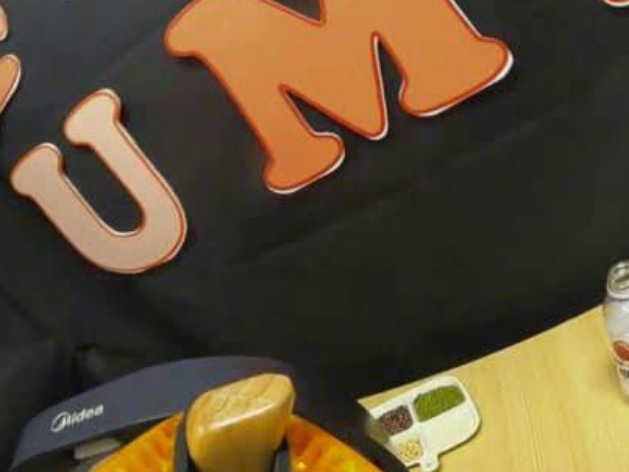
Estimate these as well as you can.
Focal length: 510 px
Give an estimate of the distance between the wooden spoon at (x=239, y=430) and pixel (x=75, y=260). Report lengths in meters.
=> around 0.815 meters
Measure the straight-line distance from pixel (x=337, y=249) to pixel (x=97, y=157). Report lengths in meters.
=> around 0.385 meters
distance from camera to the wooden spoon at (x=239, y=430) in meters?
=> around 0.116 meters
